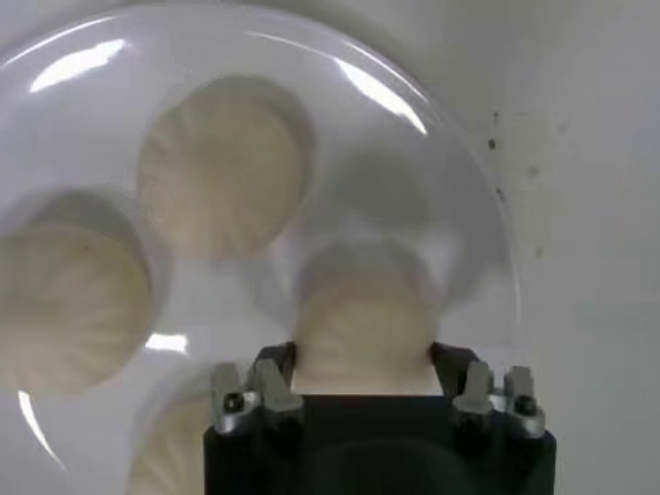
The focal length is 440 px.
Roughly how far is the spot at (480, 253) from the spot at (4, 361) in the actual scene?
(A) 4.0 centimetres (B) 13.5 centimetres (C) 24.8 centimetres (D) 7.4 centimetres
C
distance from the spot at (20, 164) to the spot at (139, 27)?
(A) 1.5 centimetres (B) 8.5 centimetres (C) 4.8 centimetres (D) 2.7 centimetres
B
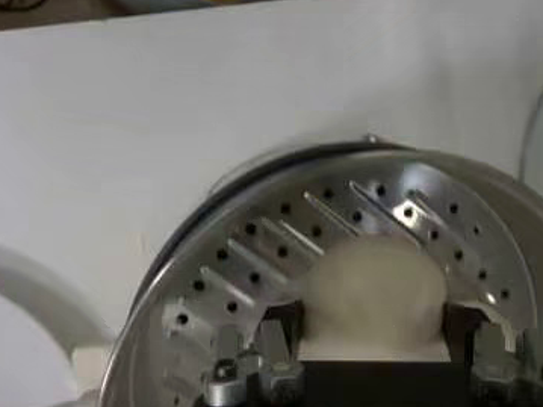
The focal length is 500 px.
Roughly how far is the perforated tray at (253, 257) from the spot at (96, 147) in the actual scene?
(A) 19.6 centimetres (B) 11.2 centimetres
A
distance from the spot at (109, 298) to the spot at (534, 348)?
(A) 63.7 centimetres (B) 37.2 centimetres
B
